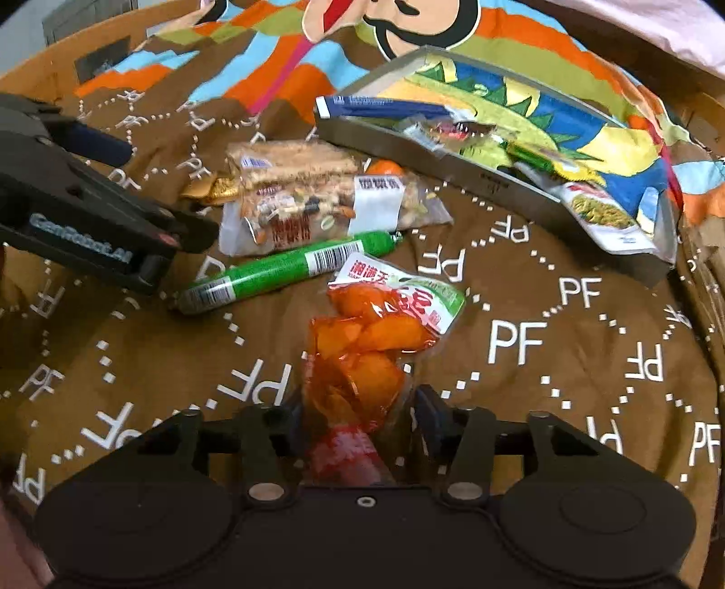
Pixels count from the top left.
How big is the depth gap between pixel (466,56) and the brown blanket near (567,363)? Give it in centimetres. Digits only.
19.7

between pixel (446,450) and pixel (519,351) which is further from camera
pixel (519,351)

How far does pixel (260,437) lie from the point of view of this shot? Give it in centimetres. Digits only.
7.6

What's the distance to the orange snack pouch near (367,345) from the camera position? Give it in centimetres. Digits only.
14.9

